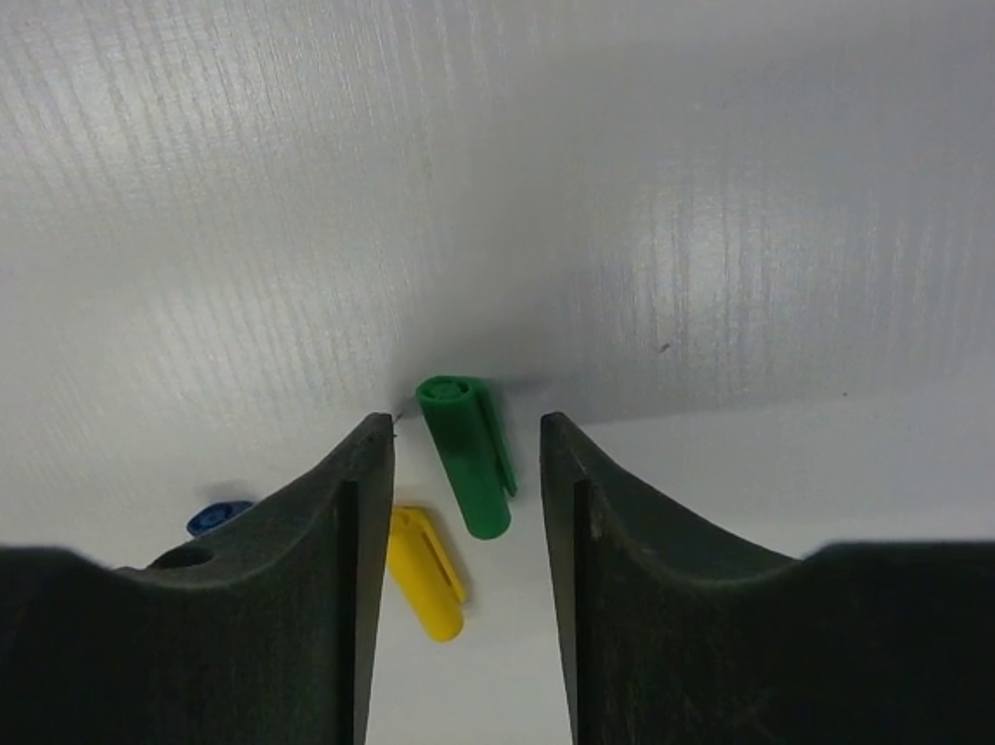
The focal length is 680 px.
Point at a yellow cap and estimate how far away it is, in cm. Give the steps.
Pixel: (425, 570)
Edges: (397, 586), (452, 559)
Apparent span = √((452 − 397)² + (586 − 559)²) = 61 px
Actual span ≈ 1.5 cm
Depth = focal length × actual span / apparent span = 680 × 1.5 / 61 = 16.7 cm
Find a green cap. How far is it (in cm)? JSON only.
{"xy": [465, 454], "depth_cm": 14.8}
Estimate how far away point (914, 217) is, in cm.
12.4
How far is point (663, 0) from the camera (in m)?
0.109
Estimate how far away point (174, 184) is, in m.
0.130
